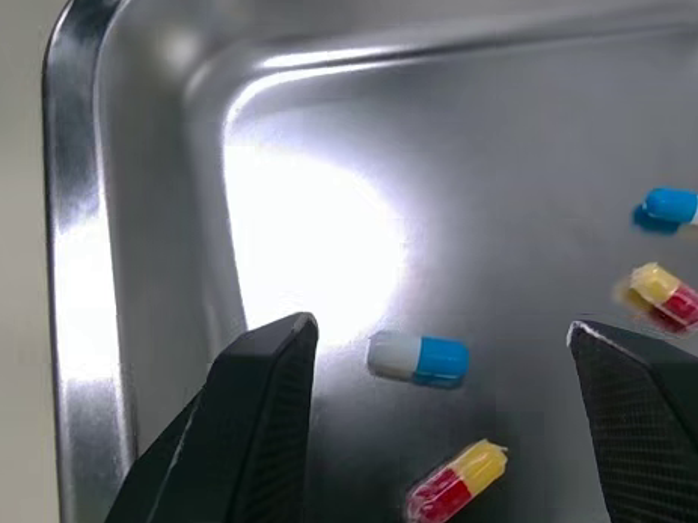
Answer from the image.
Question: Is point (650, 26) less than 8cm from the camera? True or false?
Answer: False

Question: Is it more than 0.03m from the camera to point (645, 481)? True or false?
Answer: True

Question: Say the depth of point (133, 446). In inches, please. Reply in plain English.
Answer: In this image, the depth of point (133, 446) is roughly 3.8in.

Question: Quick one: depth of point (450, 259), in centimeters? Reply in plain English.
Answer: The range from the camera to point (450, 259) is 13.2cm.

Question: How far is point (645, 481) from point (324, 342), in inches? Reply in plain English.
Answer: Point (645, 481) and point (324, 342) sit about 2.7in from each other.

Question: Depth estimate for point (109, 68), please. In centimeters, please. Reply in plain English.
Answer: The z-distance from the camera to point (109, 68) is 13.1cm.

